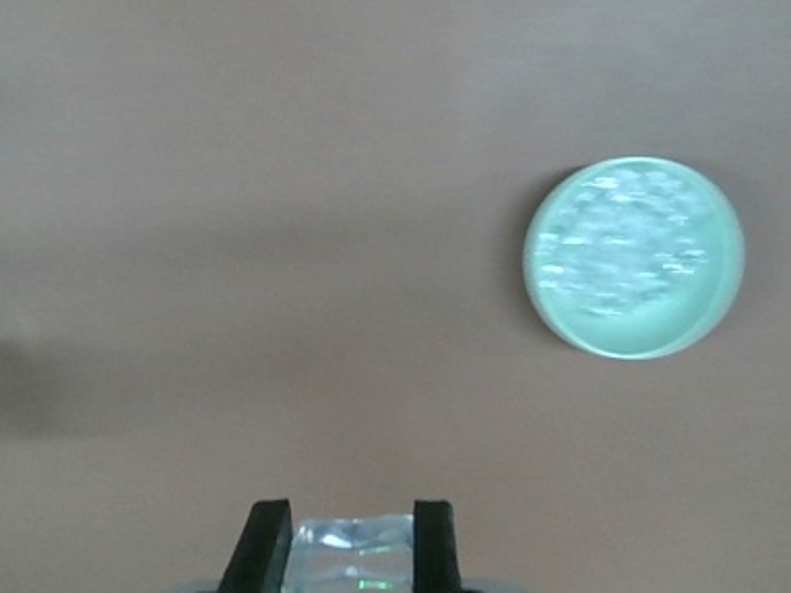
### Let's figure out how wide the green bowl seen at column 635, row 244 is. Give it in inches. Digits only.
5.5

